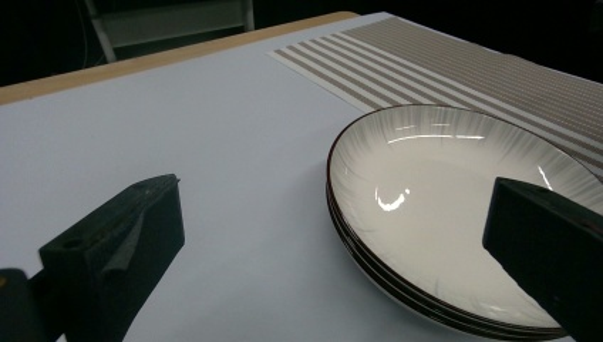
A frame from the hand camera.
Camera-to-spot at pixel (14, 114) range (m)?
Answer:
0.314m
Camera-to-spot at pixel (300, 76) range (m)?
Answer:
0.401m
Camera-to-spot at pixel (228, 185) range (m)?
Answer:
0.256m
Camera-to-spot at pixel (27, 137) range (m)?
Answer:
0.289m
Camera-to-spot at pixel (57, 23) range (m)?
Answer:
1.319m
